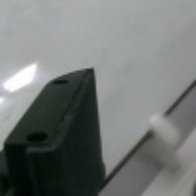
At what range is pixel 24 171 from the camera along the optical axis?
0.083 m

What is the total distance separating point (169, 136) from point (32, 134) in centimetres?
17.8

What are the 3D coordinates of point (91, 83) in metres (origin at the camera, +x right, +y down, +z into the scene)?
(-0.001, -0.004, 0.112)

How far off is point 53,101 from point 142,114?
165mm

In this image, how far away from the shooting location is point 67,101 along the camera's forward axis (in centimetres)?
9.9

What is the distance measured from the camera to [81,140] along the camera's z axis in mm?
98

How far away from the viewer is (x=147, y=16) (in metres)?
0.293

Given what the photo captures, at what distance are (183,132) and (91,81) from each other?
0.198 meters

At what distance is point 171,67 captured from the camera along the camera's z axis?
28.5cm

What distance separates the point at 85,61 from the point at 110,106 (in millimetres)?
30

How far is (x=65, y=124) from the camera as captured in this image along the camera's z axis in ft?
0.293

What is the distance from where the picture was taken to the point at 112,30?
27.5 cm

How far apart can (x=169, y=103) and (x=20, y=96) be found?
0.094 meters

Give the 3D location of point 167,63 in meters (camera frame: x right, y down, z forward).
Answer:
(0.047, -0.023, 0.285)

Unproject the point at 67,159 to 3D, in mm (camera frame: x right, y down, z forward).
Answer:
(-6, 12, 87)

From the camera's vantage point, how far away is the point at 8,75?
0.235 metres

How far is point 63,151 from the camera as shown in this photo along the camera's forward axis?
8.4 centimetres
